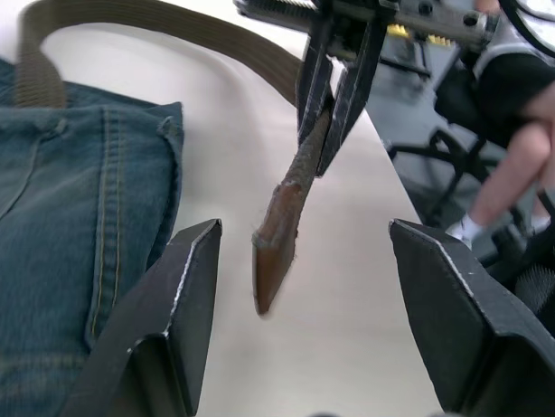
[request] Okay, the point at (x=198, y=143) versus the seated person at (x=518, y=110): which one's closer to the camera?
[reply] The point at (x=198, y=143).
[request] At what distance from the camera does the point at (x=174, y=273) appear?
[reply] 2.6 inches.
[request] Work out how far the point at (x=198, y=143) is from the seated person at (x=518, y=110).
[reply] 38.6 inches.
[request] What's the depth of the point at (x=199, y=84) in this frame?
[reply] 13.0 inches.
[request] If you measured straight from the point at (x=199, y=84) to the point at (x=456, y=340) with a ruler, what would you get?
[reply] 12.4 inches.
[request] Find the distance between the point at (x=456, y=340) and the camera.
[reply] 2.6 inches.
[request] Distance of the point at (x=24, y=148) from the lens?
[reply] 7.8 inches.
